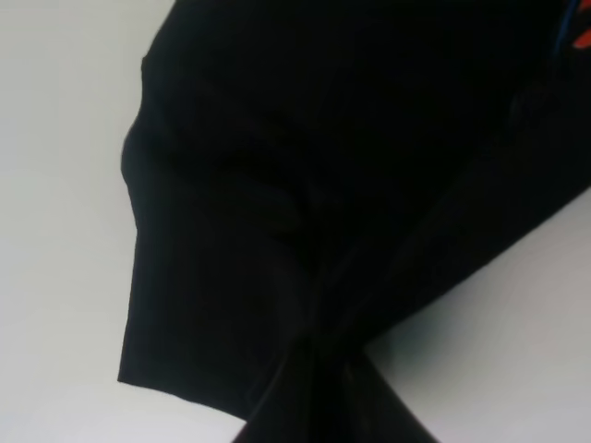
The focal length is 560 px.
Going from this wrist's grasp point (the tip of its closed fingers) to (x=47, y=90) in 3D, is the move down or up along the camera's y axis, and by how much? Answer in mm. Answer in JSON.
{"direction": "up", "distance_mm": 110}

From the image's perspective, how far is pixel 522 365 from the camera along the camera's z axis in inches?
10.14

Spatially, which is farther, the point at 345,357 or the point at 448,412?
the point at 448,412

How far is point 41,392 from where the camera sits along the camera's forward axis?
1.112ft

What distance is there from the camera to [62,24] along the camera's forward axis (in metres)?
0.333

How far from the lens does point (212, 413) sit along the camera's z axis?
30.6 centimetres

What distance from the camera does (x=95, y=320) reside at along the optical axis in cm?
32.9

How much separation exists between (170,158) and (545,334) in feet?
0.668

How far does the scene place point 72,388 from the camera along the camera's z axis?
0.333 m

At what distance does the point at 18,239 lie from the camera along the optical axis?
344mm

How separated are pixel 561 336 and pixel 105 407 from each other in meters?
0.247

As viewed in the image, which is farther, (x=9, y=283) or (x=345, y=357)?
(x=9, y=283)

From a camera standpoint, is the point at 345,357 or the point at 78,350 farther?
the point at 78,350

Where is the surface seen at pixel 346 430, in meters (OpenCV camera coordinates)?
(0.007, 0.033, 0.090)

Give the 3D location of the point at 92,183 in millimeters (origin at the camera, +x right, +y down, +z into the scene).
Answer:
(-121, -24, 329)

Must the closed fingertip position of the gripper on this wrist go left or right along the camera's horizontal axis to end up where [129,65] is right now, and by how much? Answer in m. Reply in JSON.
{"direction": "left", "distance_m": 0.100}

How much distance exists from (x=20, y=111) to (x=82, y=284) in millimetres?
112

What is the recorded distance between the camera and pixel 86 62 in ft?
1.076

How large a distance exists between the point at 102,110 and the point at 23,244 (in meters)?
0.096

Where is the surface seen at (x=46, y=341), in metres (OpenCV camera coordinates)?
(-0.152, 0.070, 0.338)

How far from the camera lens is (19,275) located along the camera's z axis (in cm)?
34.4

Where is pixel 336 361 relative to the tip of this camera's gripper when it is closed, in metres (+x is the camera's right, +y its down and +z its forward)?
(0.003, -0.004, -0.017)

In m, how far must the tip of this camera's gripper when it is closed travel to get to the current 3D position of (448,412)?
0.168

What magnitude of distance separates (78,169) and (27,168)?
36 mm

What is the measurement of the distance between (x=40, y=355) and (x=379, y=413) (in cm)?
30.6
